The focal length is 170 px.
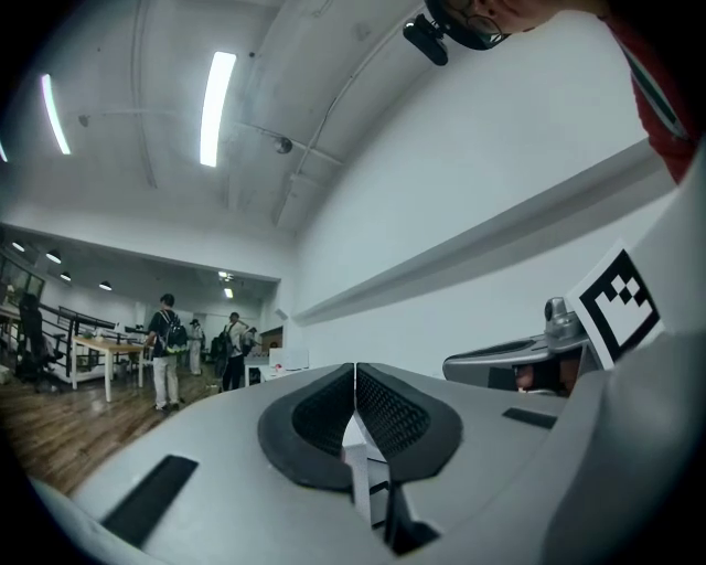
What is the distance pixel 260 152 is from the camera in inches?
60.95

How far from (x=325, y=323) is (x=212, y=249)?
2.02 m

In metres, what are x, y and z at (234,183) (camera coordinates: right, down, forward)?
(-1.693, -1.388, 1.864)

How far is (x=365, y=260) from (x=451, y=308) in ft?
1.95

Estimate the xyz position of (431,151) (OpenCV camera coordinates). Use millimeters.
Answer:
(433, -720, 736)

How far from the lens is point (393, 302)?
104.6 centimetres

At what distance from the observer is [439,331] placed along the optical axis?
2.492 ft

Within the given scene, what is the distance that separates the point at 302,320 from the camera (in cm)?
233.2

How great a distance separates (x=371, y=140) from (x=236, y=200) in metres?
2.14

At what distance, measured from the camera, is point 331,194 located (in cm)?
180.3

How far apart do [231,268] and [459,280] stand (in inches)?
105.82

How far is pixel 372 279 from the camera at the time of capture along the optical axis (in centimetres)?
104.0

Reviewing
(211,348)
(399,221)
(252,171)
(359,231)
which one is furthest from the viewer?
(211,348)

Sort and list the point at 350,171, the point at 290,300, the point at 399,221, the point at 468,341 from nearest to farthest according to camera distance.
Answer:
the point at 468,341
the point at 399,221
the point at 350,171
the point at 290,300

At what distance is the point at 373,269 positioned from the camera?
100.9 centimetres

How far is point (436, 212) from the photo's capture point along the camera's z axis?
2.281 feet

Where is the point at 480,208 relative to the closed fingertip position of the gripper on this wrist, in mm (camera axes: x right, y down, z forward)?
(484, -339, 415)

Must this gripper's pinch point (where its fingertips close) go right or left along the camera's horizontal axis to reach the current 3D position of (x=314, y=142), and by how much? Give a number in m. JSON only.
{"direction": "left", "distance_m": 0.414}

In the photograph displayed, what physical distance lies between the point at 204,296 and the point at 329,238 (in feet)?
15.27

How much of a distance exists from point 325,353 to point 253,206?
8.336 ft

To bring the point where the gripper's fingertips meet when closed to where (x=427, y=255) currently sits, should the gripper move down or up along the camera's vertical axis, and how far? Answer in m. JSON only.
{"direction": "up", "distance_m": 0.179}

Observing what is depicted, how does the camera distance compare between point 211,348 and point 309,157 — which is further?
point 211,348

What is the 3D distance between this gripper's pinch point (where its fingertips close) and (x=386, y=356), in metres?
1.02

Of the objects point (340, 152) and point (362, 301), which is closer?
point (362, 301)

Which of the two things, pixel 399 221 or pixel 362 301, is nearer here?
pixel 399 221

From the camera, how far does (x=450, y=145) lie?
640 mm

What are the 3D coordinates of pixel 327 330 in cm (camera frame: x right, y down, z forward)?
(-28.1, 52.0, 170.2)
